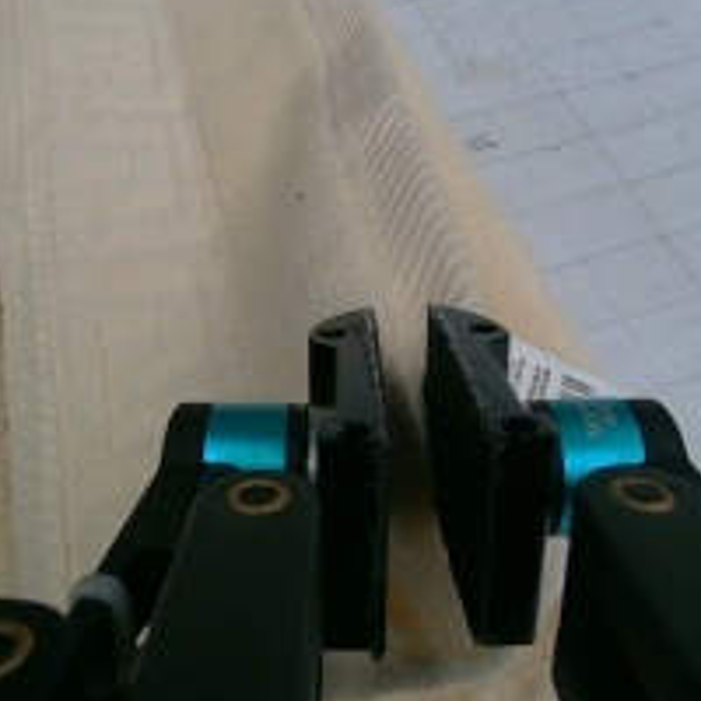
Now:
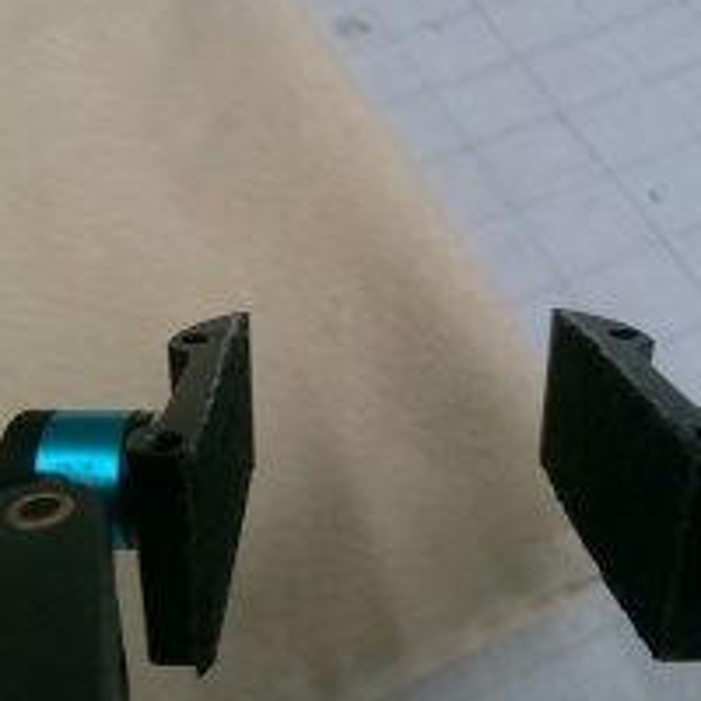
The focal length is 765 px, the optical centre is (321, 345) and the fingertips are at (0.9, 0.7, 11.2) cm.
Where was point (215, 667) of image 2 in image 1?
[383, 675]
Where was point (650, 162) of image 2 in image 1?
out of view
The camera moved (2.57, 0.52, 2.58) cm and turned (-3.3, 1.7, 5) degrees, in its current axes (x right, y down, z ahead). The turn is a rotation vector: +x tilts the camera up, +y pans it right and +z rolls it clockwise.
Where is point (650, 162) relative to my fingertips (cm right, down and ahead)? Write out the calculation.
In image 1: out of view, so can't triangulate
Depth by eye ≈ 16.4 cm
Right of the camera = (x - centre x) · depth / focal length = (650 - 321) · 16.4 / 765 = 7.1 cm
Down from the camera = (y - centre y) · depth / focal length = (162 - 345) · 16.4 / 765 = -3.9 cm
Offset = (right, down, depth) - fingertips = (7.1, -3.9, 16.4) - (0.9, 0.7, 11.2) = (6.2, -4.6, 5.2) cm
Between the fingers? no
